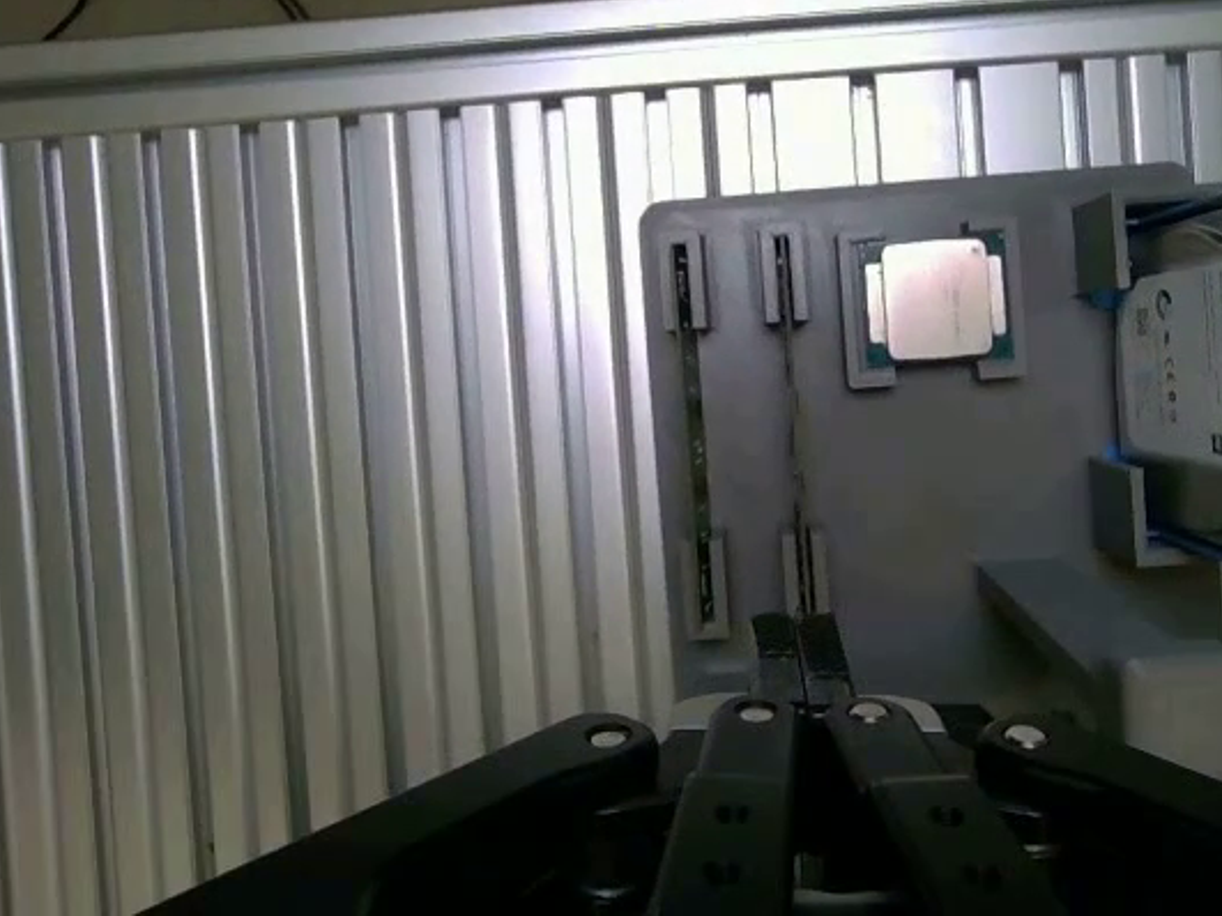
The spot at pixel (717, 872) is 27.3 centimetres above the table.
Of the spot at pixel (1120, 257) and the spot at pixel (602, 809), the spot at pixel (602, 809) is higher.
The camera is 34.6 centimetres above the table.
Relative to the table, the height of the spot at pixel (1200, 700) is 14.3 centimetres.
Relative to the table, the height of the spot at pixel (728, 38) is 0.0 centimetres.
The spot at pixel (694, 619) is 2.3 centimetres above the table.
